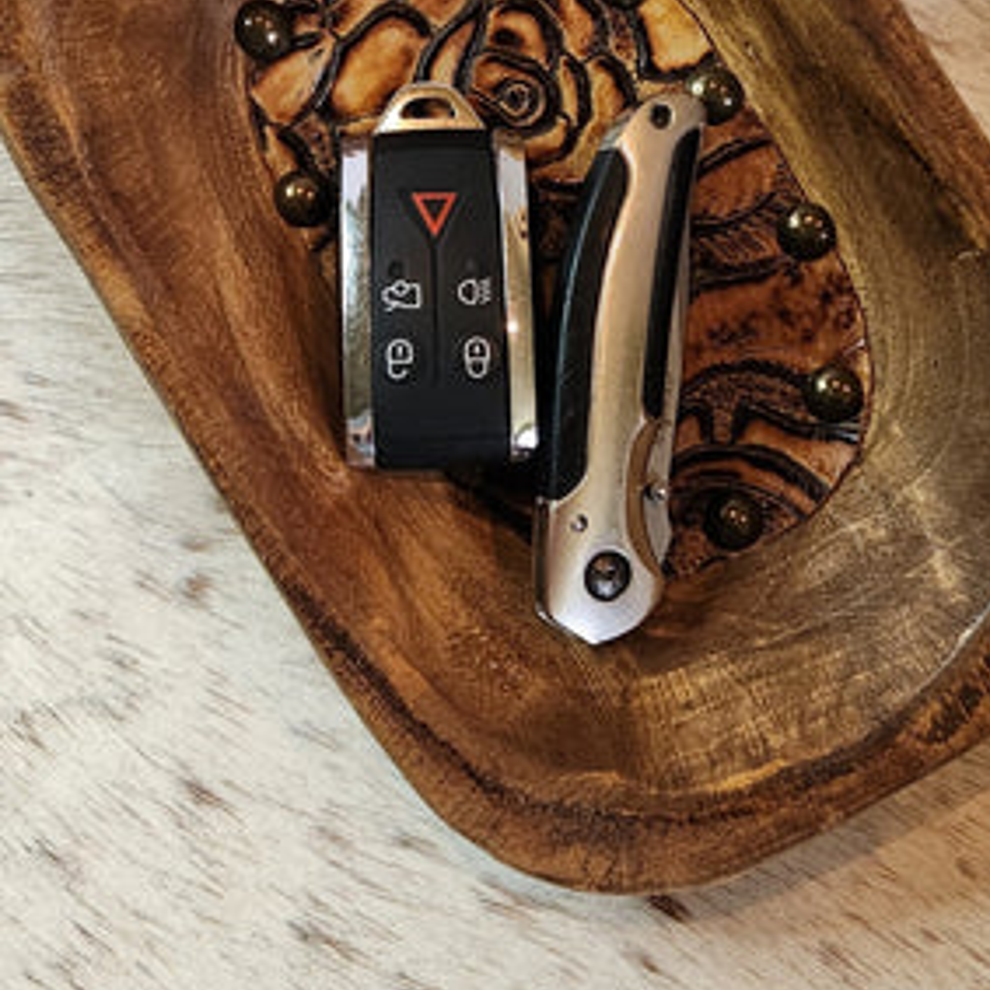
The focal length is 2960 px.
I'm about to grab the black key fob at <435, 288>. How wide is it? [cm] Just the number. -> 3.7
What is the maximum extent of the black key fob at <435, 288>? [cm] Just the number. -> 7.4
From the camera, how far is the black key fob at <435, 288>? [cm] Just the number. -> 57.2
